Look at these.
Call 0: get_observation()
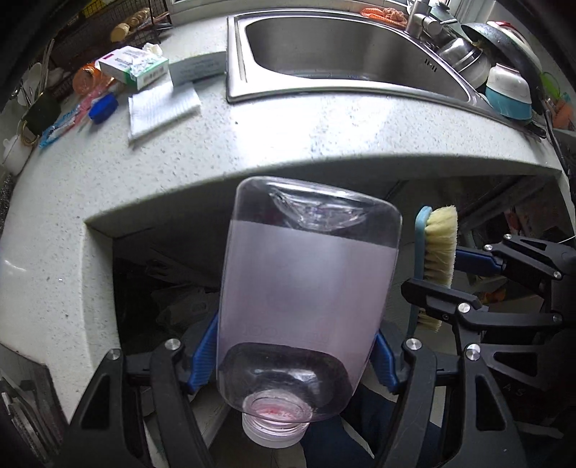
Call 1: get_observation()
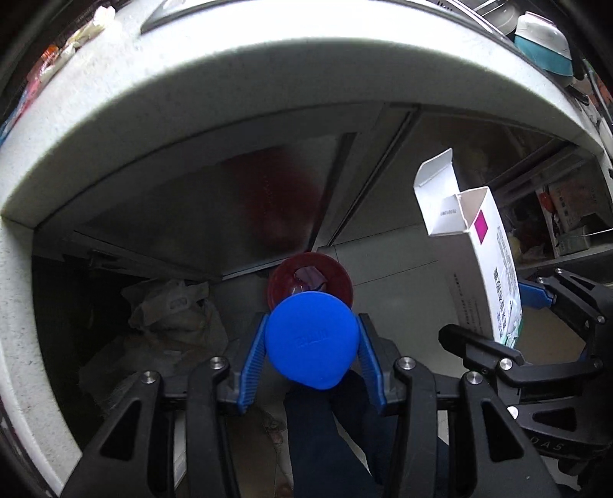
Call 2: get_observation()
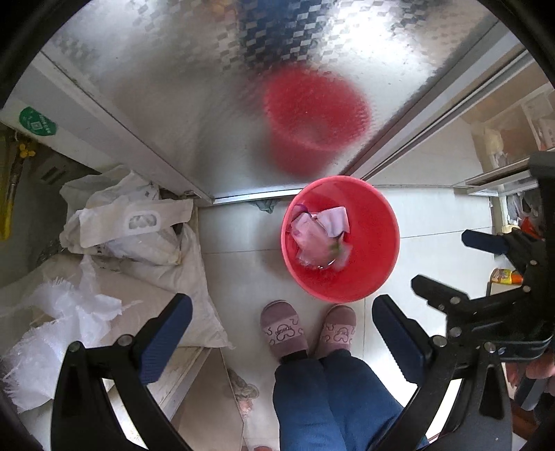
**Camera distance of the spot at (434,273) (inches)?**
Roughly 21.9 in

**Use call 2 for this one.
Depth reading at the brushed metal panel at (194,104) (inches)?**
Roughly 6.1 in

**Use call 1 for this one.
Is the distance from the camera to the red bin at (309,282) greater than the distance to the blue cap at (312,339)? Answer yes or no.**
Yes

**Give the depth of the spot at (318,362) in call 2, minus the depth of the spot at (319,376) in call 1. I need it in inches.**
14.2 in

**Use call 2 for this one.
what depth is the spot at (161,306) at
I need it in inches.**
Roughly 13.1 in

